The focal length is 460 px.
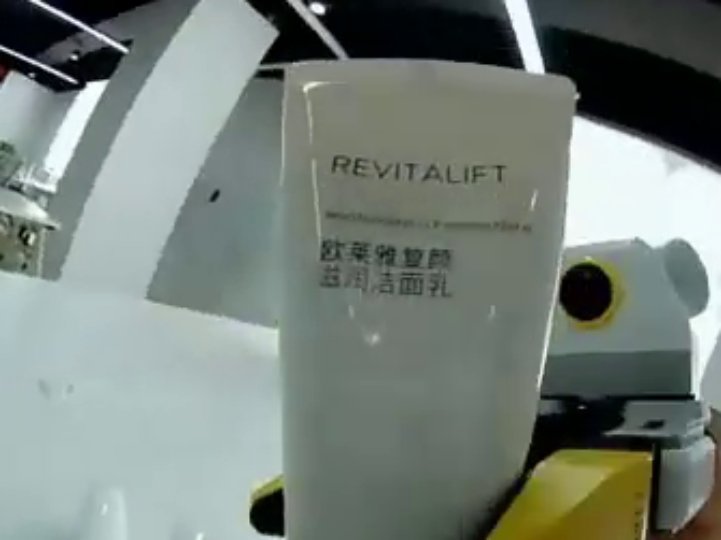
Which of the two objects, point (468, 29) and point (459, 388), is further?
point (468, 29)

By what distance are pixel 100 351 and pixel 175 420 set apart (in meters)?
0.226

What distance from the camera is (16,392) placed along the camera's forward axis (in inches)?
16.06

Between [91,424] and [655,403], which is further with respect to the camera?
[91,424]

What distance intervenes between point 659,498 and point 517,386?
5.9 cm

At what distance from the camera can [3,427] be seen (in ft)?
1.104

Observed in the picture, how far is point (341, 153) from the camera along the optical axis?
0.216ft

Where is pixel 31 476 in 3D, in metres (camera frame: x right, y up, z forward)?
(-0.298, -0.162, 0.295)

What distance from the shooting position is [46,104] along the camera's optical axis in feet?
15.734

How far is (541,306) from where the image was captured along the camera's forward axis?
66 millimetres

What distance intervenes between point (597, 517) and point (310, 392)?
0.169 ft

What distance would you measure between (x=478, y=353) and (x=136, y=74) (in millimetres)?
3003

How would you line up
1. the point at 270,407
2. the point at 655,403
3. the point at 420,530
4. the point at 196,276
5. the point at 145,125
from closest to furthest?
1. the point at 420,530
2. the point at 655,403
3. the point at 270,407
4. the point at 145,125
5. the point at 196,276

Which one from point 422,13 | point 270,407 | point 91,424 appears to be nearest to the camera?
point 91,424

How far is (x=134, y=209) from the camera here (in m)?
2.562

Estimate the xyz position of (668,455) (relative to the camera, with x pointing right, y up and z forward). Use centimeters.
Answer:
(7.3, -4.0, 8.3)

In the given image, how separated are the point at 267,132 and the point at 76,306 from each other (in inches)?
115.66

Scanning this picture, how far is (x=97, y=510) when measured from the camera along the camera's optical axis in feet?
0.996

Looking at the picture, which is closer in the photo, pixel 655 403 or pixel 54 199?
pixel 655 403

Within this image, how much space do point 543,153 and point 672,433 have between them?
80 mm

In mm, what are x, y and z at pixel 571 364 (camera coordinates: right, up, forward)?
(81, -34, 158)

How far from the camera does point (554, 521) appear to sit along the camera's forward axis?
0.055 meters

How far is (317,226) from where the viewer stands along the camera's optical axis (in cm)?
6.7
